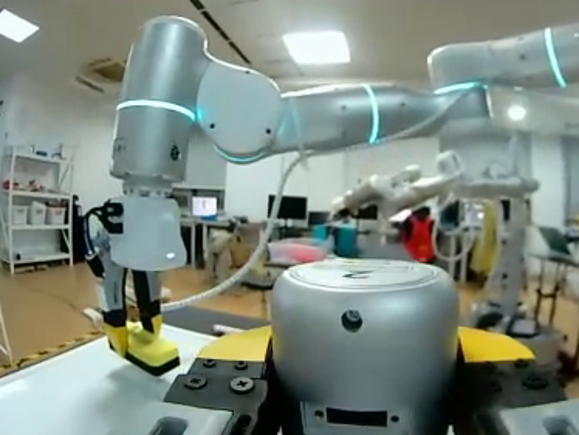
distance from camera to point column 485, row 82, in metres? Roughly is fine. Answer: It's roughly 0.43 metres from the lens.
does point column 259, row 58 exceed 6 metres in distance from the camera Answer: no
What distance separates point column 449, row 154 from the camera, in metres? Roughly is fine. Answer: 1.27 metres.
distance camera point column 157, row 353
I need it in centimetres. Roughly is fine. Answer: Roughly 36 centimetres.
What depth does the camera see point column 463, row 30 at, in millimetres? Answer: Maybe 2255 millimetres.
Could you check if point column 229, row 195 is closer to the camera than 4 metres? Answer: no
